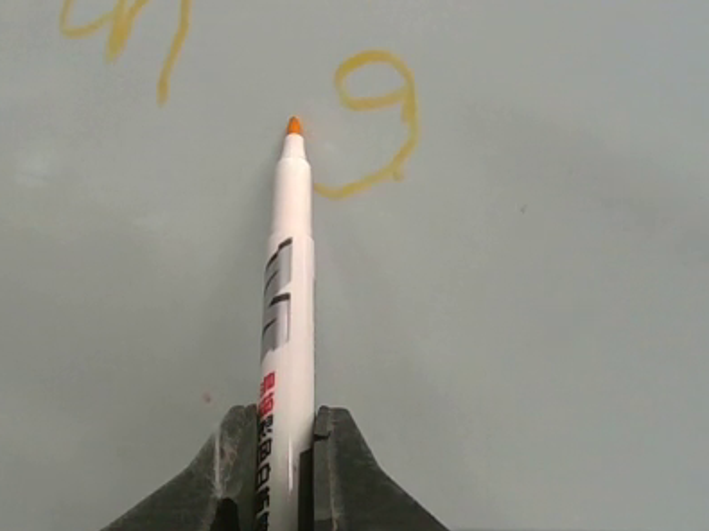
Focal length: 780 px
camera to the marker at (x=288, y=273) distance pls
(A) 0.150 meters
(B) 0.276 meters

(A)

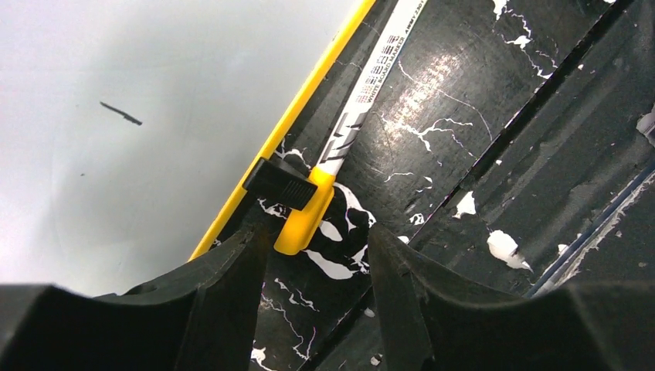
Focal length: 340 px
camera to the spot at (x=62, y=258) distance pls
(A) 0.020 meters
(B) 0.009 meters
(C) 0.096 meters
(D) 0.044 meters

(C)

